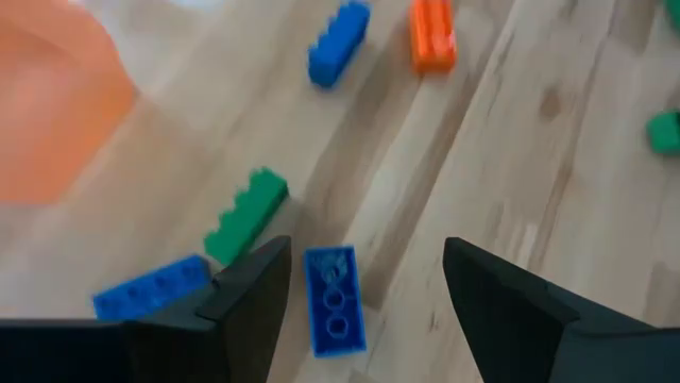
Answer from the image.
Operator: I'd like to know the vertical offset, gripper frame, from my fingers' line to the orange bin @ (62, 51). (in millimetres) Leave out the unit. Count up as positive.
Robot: 69
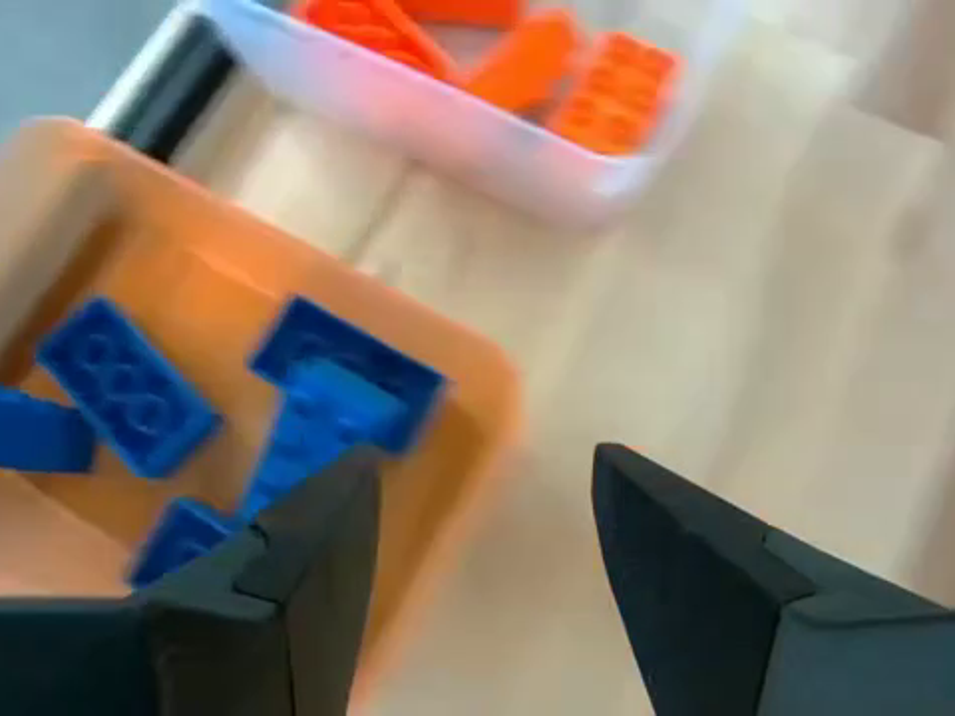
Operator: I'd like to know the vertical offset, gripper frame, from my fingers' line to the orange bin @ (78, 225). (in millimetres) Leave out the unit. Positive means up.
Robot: 22
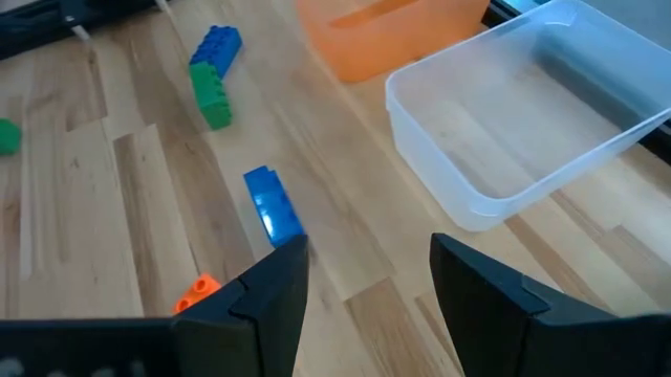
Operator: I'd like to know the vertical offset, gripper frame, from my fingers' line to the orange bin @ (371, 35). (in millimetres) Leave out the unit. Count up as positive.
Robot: 78
